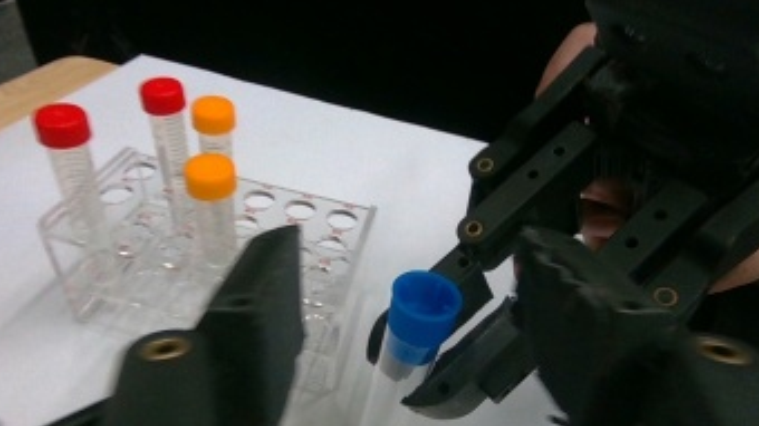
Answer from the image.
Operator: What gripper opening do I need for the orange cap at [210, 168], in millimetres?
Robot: Approximately 19 mm.
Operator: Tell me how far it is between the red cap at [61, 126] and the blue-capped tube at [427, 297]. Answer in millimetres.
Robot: Roughly 176 mm in a straight line.
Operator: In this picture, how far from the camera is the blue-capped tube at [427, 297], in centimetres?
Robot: Looks like 11.4 cm.
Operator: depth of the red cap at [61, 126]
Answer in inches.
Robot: I'd estimate 7.8 in.
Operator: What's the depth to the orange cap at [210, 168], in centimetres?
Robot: Roughly 19.7 cm.
